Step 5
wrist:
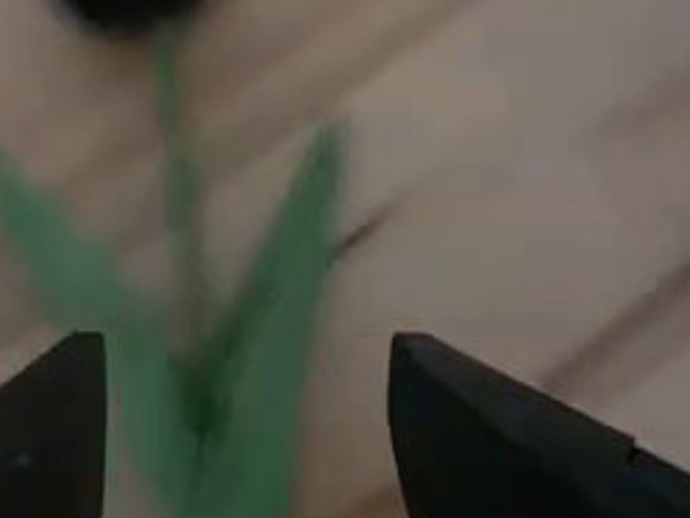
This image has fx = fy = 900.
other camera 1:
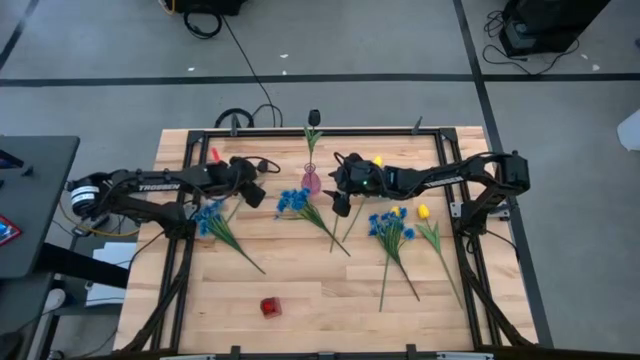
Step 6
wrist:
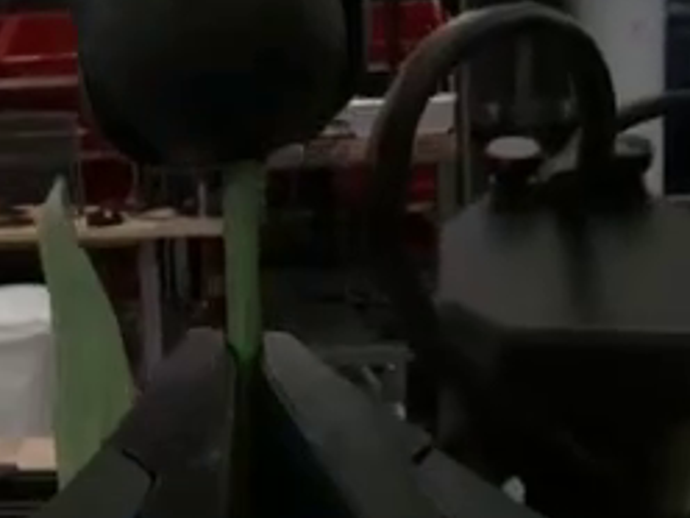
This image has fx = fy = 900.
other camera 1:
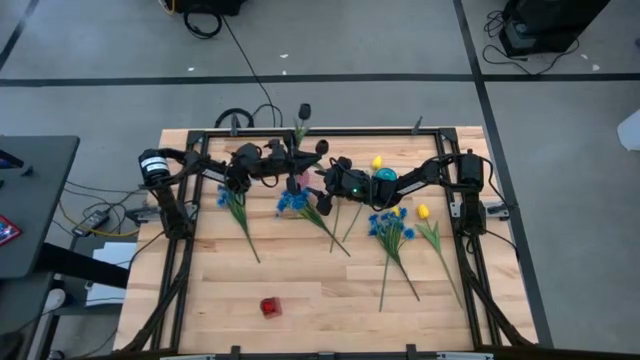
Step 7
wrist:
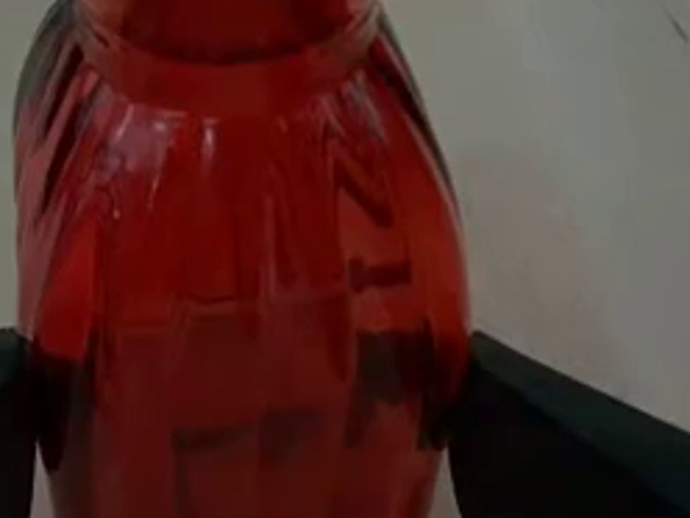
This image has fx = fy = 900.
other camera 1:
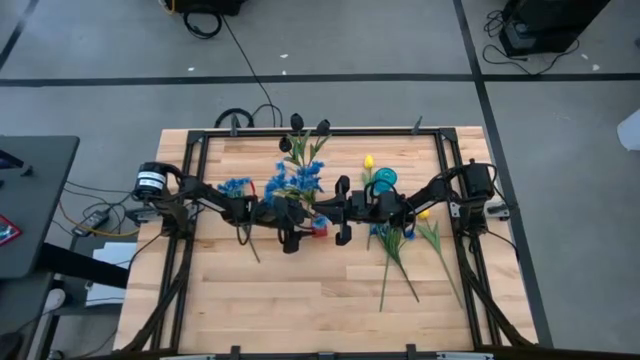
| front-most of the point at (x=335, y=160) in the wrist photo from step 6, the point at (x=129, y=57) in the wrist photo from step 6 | the point at (x=129, y=57) in the wrist photo from step 6 |
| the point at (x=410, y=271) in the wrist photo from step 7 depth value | 9.9 cm |
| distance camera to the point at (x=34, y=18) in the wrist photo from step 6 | 344.8 cm |
